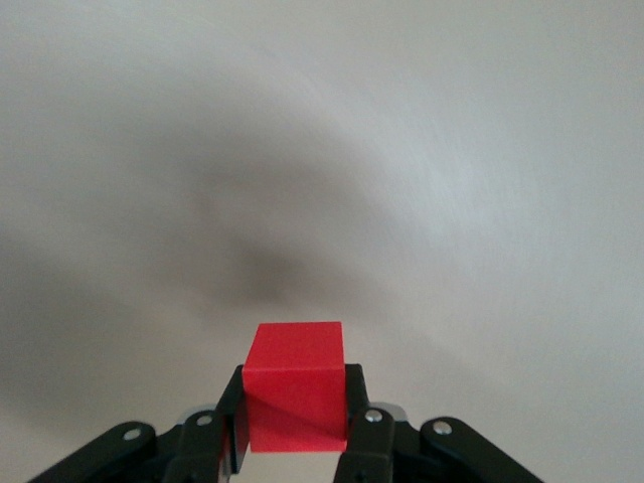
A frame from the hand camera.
I'd like the distance from the camera to pixel (504, 437). I need it in cm. Format: JSON Answer: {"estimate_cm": 25.7}
What's farther from the viewpoint: pixel (439, 141) or pixel (128, 448)? Format: JSON Answer: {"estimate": "pixel (439, 141)"}
Camera-wise, pixel (499, 46) or pixel (178, 253), which is closer? Format: JSON Answer: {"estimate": "pixel (499, 46)"}
